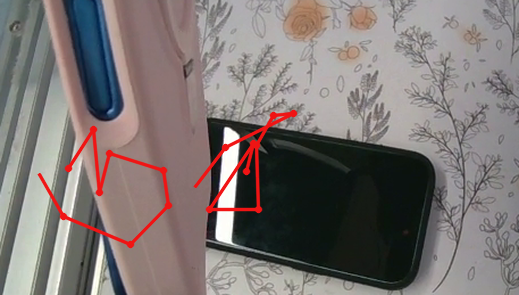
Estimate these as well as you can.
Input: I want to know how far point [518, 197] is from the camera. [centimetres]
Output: 24
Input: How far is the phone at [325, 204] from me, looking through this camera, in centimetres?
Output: 27
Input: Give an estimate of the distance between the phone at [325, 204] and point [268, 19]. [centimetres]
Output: 14
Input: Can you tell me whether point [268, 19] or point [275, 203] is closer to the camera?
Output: point [275, 203]
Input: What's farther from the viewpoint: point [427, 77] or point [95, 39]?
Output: point [427, 77]
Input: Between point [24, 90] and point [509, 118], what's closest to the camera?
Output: point [509, 118]
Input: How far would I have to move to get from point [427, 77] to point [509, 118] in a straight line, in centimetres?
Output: 5
